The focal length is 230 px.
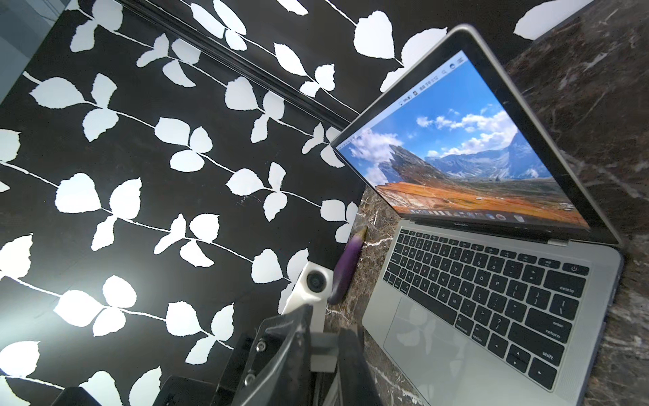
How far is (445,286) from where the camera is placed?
31.1 centimetres

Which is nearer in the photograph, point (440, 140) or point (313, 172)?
point (440, 140)

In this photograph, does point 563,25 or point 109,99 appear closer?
point 563,25

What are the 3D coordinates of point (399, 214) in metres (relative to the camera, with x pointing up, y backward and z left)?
(-0.011, -0.459, -0.158)

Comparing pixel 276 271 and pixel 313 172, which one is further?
pixel 313 172

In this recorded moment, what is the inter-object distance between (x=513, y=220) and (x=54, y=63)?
1.017 m

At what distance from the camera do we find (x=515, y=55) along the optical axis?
0.373 metres

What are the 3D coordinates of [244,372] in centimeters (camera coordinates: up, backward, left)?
(-11.7, -17.5, 5.9)

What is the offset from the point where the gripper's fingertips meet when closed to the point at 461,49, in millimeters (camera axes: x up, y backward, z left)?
(147, -52, -91)

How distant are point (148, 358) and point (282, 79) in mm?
811

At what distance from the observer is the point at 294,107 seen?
2.442 feet

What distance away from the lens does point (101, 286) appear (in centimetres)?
57.1

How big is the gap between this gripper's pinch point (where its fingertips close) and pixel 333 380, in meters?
0.069

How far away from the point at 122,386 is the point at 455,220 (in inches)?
32.94

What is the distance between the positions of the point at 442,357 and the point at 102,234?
0.778 m

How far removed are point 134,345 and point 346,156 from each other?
27.14 inches

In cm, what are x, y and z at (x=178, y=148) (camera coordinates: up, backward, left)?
(16.0, -64.3, 40.2)

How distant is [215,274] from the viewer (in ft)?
2.112

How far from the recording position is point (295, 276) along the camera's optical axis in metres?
0.703

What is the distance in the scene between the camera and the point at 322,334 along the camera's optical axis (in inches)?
3.79

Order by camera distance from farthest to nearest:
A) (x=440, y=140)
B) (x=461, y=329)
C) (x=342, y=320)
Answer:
(x=342, y=320)
(x=461, y=329)
(x=440, y=140)

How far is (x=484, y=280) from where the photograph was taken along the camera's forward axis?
0.872 ft

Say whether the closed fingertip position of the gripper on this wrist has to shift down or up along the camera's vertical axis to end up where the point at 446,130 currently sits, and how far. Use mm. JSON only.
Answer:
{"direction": "up", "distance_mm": 117}

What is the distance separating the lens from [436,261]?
1.122 feet

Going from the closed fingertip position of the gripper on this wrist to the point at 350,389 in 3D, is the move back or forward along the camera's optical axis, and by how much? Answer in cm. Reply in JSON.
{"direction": "back", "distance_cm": 3.3}

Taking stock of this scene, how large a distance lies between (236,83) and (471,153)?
2.311ft

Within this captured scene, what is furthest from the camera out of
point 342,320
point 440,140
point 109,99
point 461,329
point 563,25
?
point 109,99
